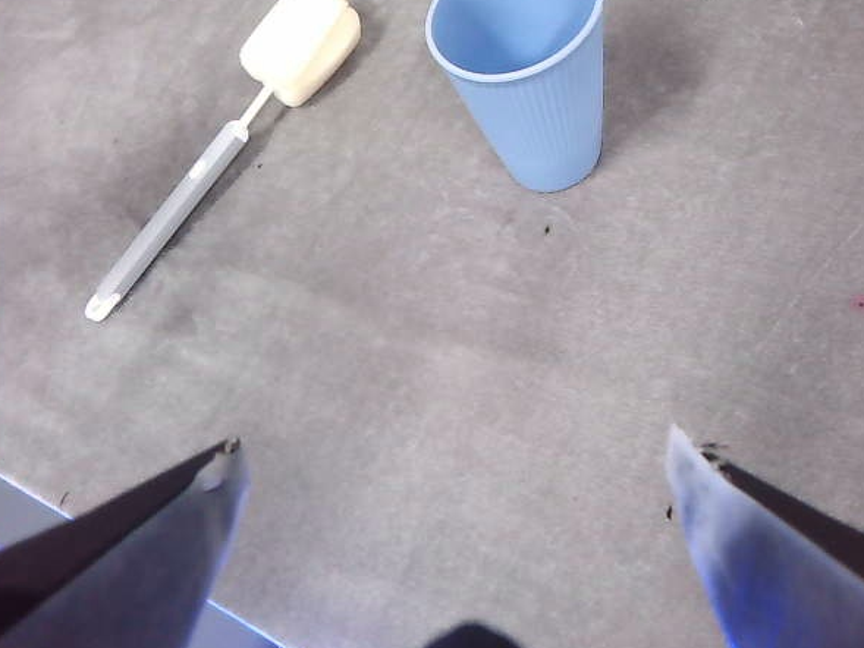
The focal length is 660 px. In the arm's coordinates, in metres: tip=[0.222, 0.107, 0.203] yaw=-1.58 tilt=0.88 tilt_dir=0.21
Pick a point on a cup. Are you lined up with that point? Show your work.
Cup: at (521, 81)
Spot straight below the gripper: (568, 578)
Error right in the image ≈ 0.005 m (measured parallel to the ground, though from here the point appears left of the landing spot)
Error up in the image ≈ 0.189 m
Image right, in the arm's axes = (cos(yaw), sin(yaw)) = (cos(-1.58), sin(-1.58)) = (-0.009, -1.000)
Image up, in the arm's axes = (-sin(yaw), cos(yaw)) = (1.000, -0.009)
Move = error right × image right + error up × image up = 0.005 × (-0.009, -1.000) + 0.189 × (1.000, -0.009) = (0.189, -0.007) m
Target = tip + move = (0.222, 0.107) + (0.189, -0.007) = (0.411, 0.100) m
Length of the move = √(0.189² + (-0.007)²) = 0.189 m
Lined up (within 0.02 m)? 0.189 ≥ 0.02, so no
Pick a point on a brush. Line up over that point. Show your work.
Brush: at (223, 153)
Spot straight below the gripper: (568, 578)
Error right in the image ≈ -0.218 m
Error up in the image ≈ 0.282 m
Image right, in the arm's axes = (cos(yaw), sin(yaw)) = (cos(-1.58), sin(-1.58)) = (-0.009, -1.000)
Image up, in the arm's axes = (-sin(yaw), cos(yaw)) = (1.000, -0.009)
Move = error right × image right + error up × image up = -0.218 × (-0.009, -1.000) + 0.282 × (1.000, -0.009) = (0.284, 0.215) m
Target = tip + move = (0.222, 0.107) + (0.284, 0.215) = (0.506, 0.322) m
Length of the move = √(0.284² + 0.215²) = 0.356 m
Lined up before moving (within 0.02 m)? 0.356 ≥ 0.02, so no
